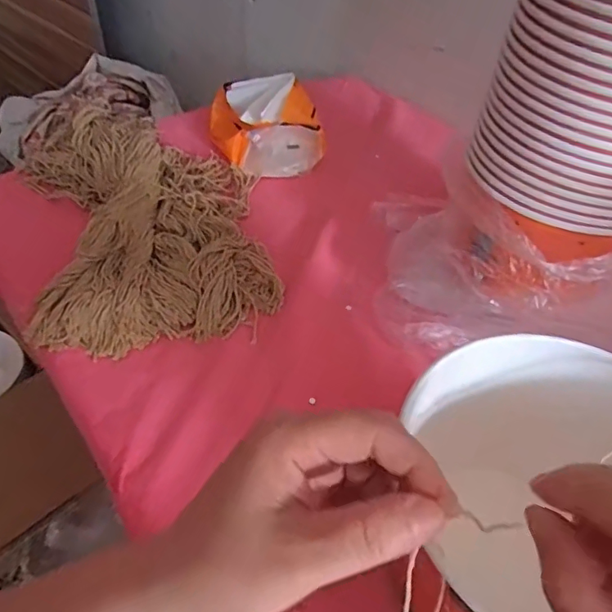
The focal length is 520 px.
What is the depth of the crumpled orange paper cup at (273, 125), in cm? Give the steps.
Edges: (209, 132), (323, 132)
Actual size ≈ 13.8 cm
Size in the image = 323 - 209 = 114 px
Depth = focal length · actual size / size in the image = 520 · 13.8 / 114 = 62.9 cm
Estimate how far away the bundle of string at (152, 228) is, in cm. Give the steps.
Edges: (37, 298), (282, 298)
Actual size ≈ 24.8 cm
Size in the image = 282 - 37 = 245 px
Depth = focal length · actual size / size in the image = 520 · 24.8 / 245 = 52.6 cm
